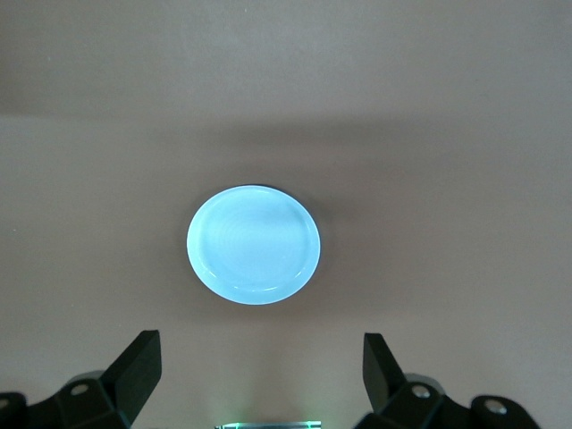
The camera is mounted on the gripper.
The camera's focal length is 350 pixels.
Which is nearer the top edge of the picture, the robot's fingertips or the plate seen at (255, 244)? the plate seen at (255, 244)
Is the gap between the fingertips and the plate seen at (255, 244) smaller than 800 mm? yes
